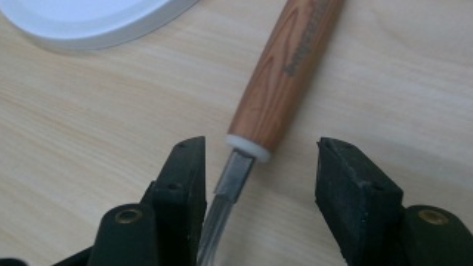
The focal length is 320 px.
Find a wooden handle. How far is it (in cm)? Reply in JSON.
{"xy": [294, 46], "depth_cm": 13.3}
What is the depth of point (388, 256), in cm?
7.3
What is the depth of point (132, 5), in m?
0.18
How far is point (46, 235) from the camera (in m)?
0.17
